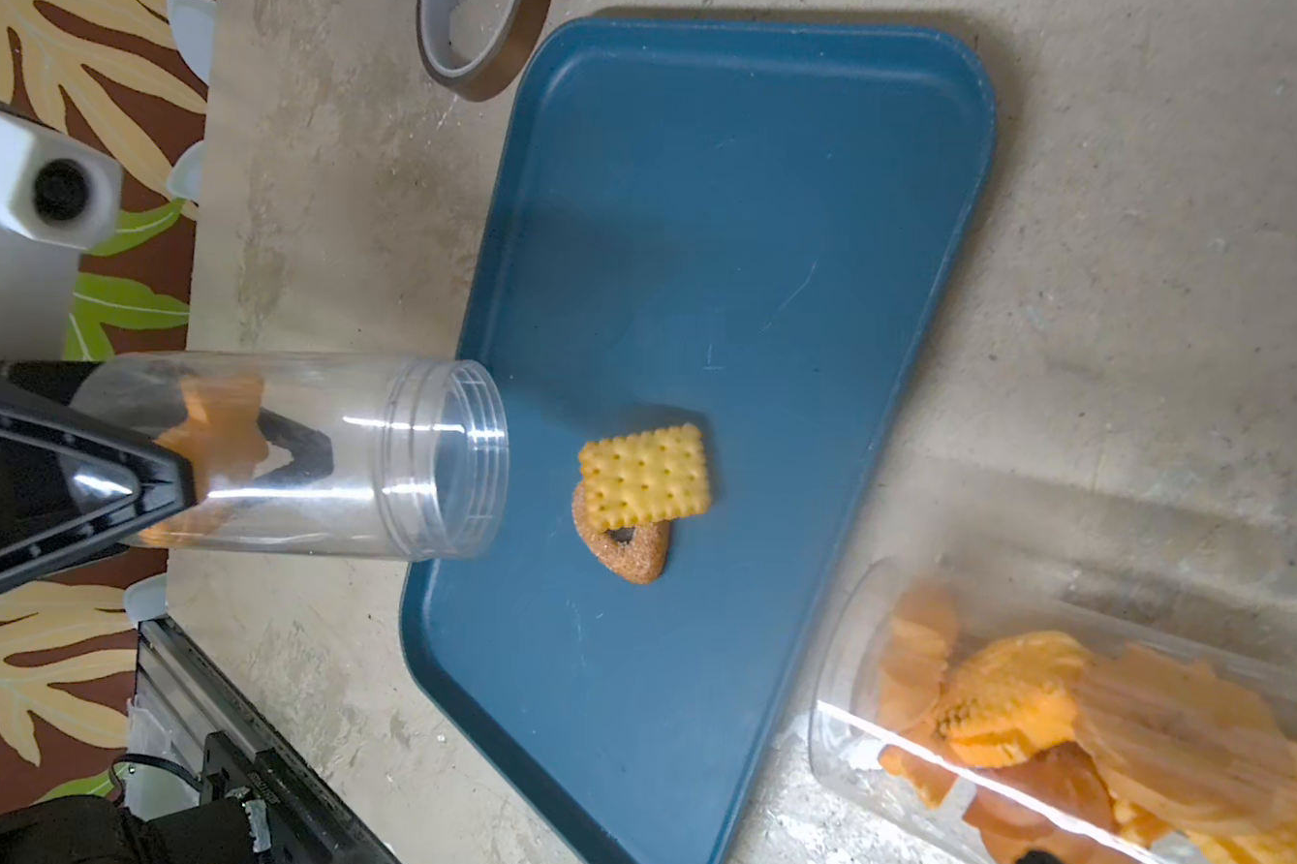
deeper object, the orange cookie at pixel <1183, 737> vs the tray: the tray
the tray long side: 31.0 cm
